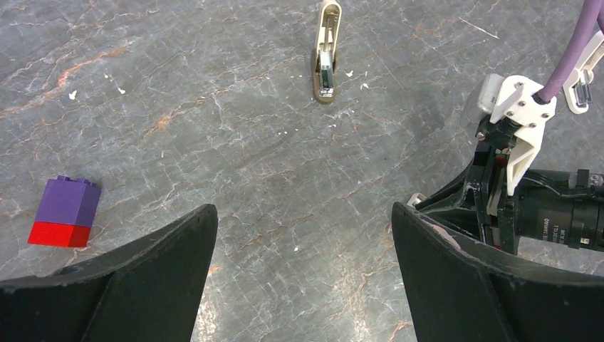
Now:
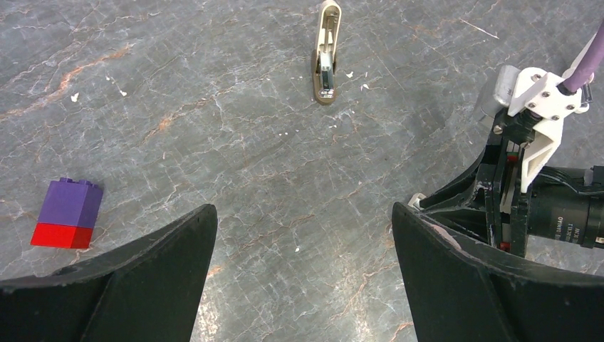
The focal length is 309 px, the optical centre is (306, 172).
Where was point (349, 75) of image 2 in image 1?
[349, 74]
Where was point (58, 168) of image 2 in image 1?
[56, 166]
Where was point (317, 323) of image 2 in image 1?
[315, 323]
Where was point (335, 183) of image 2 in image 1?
[334, 182]
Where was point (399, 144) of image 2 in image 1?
[398, 143]
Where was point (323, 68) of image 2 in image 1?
[322, 67]
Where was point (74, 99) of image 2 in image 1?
[72, 97]
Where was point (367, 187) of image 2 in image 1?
[367, 187]
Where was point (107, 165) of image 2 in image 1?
[106, 163]
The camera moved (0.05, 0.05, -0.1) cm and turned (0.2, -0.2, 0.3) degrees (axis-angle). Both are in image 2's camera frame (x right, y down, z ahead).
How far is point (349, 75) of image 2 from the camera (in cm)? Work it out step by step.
Same point in image 1: (349, 74)
Lens distortion: small
Without the rotation = (349, 74) rotated by (-0.2, 0.2, -0.3) degrees = (350, 75)
Parallax in x = 350 - 349 = 1 px, too small to triangulate
Estimated depth ≈ 39.5 cm
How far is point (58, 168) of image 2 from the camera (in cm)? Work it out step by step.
Same point in image 1: (56, 166)
Lens distortion: small
Without the rotation = (56, 166) rotated by (-0.2, 0.2, -0.3) degrees = (58, 168)
Parallax in x = 58 - 58 = 0 px, too small to triangulate
Estimated depth ≈ 30.6 cm
